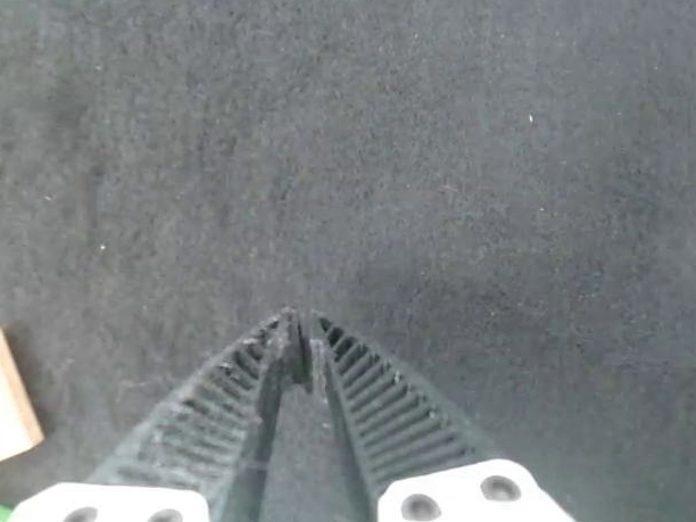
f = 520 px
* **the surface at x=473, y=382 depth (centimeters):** 17
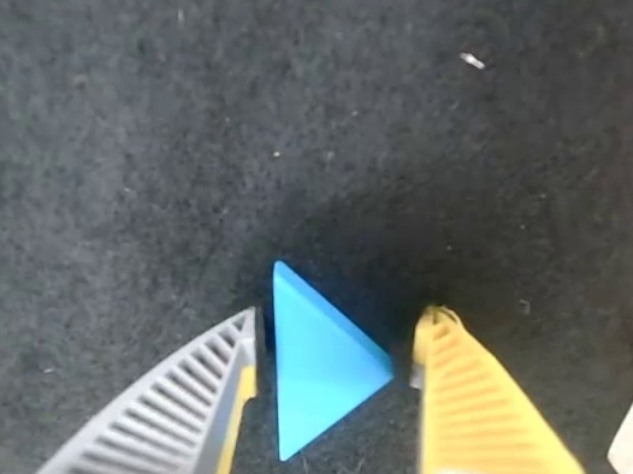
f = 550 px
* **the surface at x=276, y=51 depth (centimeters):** 9
